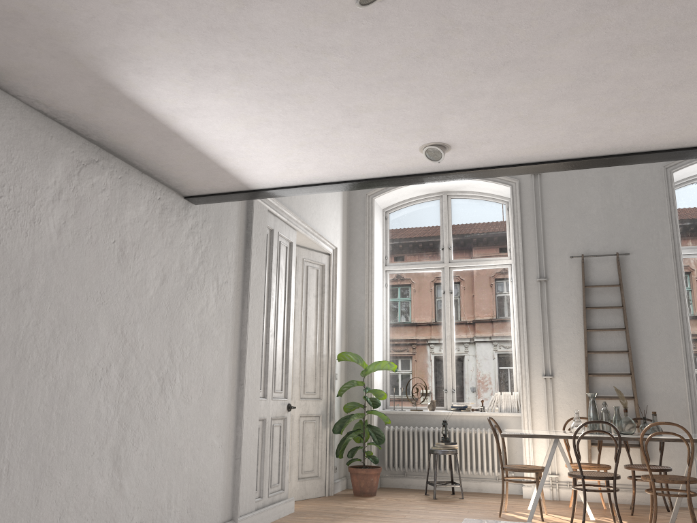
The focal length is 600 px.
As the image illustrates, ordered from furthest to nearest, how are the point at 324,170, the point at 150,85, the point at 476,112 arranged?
the point at 324,170 → the point at 476,112 → the point at 150,85

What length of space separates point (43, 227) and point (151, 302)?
0.97 meters

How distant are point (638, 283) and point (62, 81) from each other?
6397 mm

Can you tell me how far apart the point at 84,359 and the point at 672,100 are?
10.7 feet

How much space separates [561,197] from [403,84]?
208 inches

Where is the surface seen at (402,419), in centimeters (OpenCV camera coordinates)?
(69, 195, 773)

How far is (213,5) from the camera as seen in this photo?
2209 millimetres

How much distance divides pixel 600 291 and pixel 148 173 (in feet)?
17.8

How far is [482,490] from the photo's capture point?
725 centimetres

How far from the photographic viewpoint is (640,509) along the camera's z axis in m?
6.26

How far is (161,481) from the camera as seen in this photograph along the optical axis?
3.88 meters

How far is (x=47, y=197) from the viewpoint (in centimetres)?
308

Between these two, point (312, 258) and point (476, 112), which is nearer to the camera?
point (476, 112)

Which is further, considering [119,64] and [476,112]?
[476,112]

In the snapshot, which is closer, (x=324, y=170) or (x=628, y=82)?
(x=628, y=82)

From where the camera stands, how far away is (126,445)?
3570 mm

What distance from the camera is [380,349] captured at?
26.4ft

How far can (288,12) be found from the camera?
7.36 ft

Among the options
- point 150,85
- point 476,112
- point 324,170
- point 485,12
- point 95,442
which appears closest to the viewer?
point 485,12

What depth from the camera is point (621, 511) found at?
20.0 feet

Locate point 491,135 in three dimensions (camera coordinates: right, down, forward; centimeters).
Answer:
(77, -71, 325)

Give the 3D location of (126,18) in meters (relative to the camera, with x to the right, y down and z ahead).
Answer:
(-0.84, -0.94, 2.29)

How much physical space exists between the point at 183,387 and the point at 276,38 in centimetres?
262
